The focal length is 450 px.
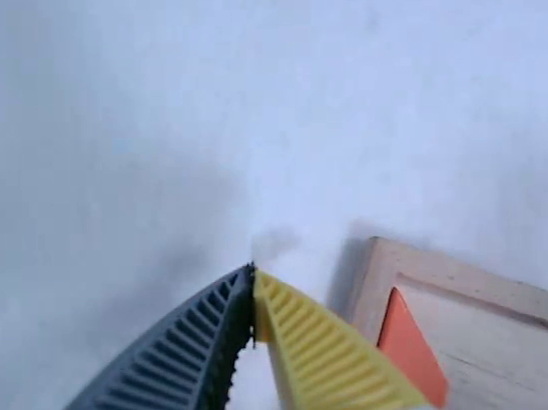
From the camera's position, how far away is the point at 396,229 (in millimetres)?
154

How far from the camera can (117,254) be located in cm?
14.7

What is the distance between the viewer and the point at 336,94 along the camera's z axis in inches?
6.17

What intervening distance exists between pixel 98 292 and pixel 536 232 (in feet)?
0.489

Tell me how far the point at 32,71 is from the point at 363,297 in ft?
0.434

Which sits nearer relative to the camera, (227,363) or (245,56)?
(227,363)

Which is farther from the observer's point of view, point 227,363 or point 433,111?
point 433,111

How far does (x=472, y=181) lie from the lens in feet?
0.517

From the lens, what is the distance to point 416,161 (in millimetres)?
157

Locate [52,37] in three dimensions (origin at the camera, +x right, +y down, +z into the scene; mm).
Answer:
(-74, -56, 152)

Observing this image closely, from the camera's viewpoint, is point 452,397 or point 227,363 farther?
point 452,397

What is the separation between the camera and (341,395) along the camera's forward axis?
84 millimetres

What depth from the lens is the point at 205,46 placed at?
0.155m

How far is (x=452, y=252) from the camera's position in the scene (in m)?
0.155

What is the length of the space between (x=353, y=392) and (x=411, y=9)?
134 millimetres

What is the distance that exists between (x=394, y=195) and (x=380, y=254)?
21mm

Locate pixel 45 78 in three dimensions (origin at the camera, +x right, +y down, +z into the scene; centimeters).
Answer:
(-7.5, -4.2, 15.1)

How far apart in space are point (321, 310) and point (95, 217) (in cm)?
8.2

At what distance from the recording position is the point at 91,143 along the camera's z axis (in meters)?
0.150

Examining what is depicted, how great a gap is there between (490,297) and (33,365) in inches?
5.84

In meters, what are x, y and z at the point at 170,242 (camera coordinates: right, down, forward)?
(-0.034, 0.012, 0.148)
